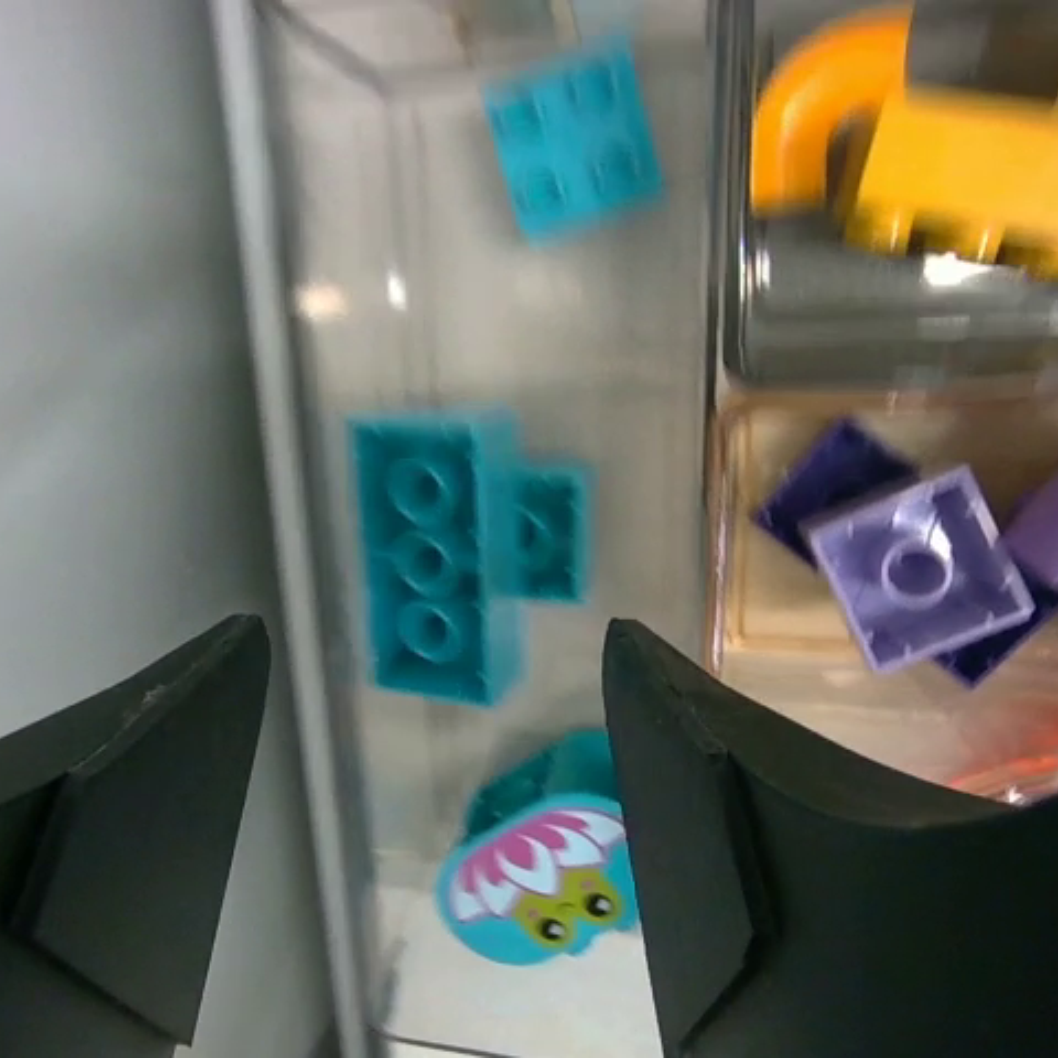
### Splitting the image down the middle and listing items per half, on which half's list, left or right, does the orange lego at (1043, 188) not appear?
left

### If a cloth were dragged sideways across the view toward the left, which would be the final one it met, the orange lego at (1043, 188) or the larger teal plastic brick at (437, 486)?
the larger teal plastic brick

